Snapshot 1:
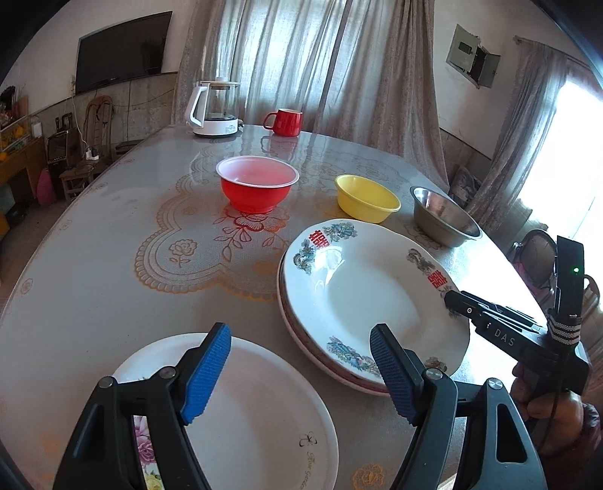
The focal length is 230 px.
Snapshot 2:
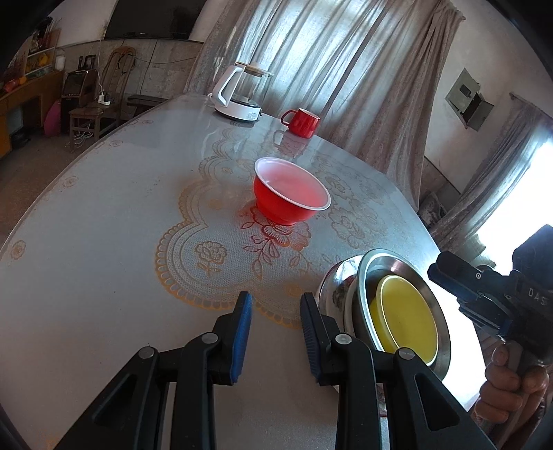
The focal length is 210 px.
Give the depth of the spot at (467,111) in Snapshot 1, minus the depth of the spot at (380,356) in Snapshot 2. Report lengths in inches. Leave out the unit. 61.6
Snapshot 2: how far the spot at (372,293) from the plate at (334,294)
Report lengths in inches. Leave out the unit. 1.7
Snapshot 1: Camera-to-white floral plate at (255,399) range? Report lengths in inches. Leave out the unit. 5.3
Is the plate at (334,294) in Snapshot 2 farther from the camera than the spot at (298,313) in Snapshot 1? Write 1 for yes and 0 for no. 1
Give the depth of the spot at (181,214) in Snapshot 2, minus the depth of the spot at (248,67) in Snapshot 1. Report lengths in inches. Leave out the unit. -39.3
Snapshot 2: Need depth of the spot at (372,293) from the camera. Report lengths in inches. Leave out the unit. 7.7
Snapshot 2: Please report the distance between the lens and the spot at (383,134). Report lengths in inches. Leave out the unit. 58.4
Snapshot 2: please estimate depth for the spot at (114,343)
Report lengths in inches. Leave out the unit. 4.5
